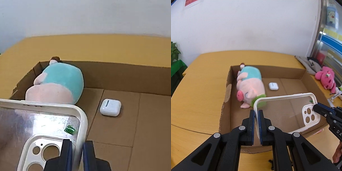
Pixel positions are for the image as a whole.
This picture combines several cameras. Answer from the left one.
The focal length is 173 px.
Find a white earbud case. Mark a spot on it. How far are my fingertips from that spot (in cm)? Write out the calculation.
Where the fingertips would meet: pixel (78, 146), depth ≈ 12.9 cm
White earbud case: pixel (110, 107), depth ≈ 37.0 cm
Ahead = object depth − fingertip depth = 37.0 − 12.9 = 24.1 cm
Right of the fingertips ≈ 7.1 cm
Down from the fingertips ≈ -1.8 cm
Distance = √(ahead² + right² + down²) = √(24.1² + 7.1² + (-1.8)²) = 25.2 cm
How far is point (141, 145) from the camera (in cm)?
30.2
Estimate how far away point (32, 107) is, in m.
0.150
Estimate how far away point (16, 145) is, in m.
0.140
